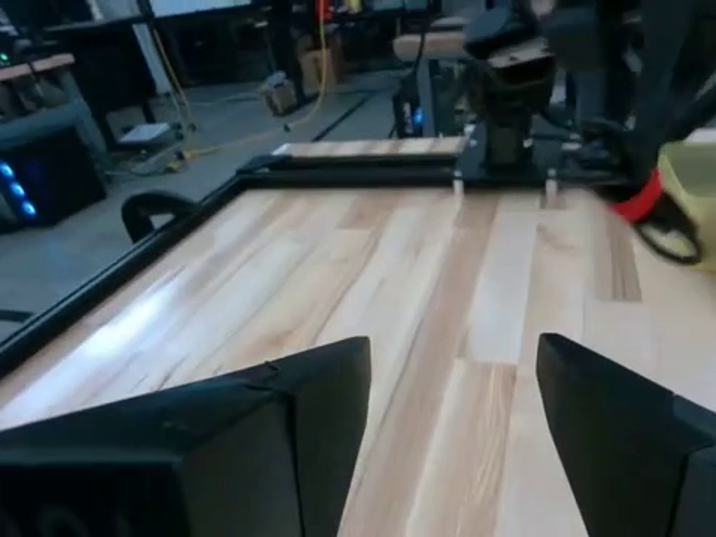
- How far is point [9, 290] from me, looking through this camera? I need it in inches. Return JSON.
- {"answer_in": 102.3}
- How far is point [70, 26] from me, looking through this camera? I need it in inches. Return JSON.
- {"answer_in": 147.2}
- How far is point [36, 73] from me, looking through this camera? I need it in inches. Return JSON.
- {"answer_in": 136.3}
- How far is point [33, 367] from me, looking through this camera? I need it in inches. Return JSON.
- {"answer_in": 17.1}
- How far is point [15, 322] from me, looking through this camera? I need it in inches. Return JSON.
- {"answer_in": 90.2}
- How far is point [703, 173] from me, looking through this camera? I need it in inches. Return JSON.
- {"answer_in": 16.6}
